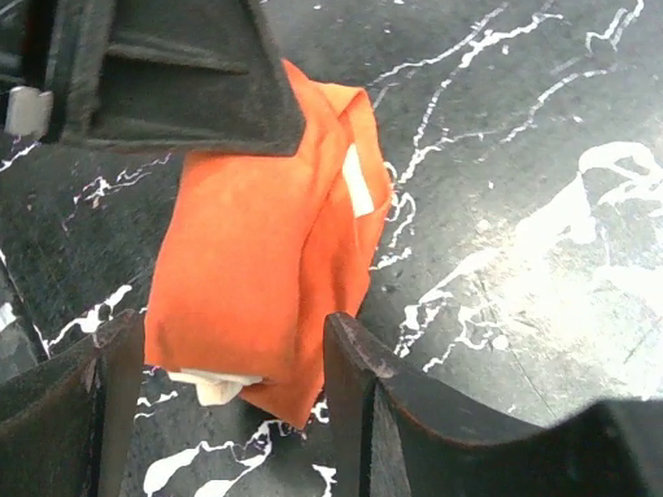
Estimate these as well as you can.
From where the picture was taken, the point at column 108, row 230 is about 0.214 m away.
Measured from the camera, the point at column 646, row 88 is 0.190 m away.
Of the point at column 254, row 107 and the point at column 349, row 72, the camera is farther from the point at column 349, row 72.
In this image, the point at column 614, row 77 is behind the point at column 60, row 29 by roughly 0.091 m.
Going straight from the point at column 646, row 88 to the point at column 108, row 230 covers 0.193 m.
The camera's distance to the point at column 321, row 216 comes out to 0.178 m.
